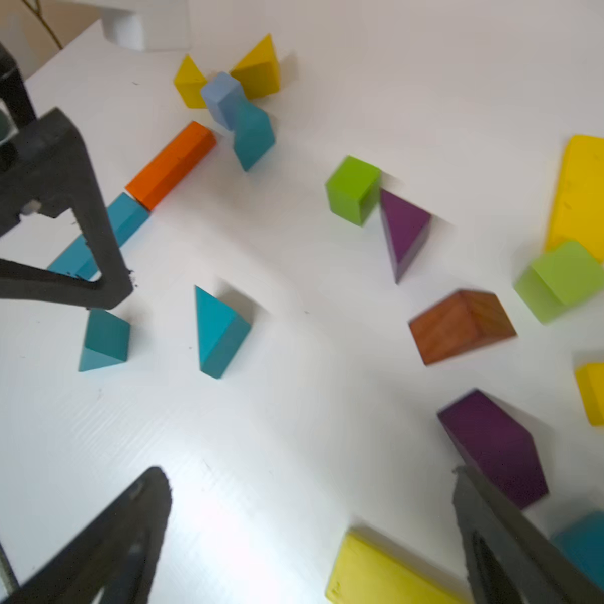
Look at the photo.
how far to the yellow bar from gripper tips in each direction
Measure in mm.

36 mm to the right, 101 mm down and 31 mm forward

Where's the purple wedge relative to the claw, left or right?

right

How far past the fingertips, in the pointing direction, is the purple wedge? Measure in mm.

~58 mm

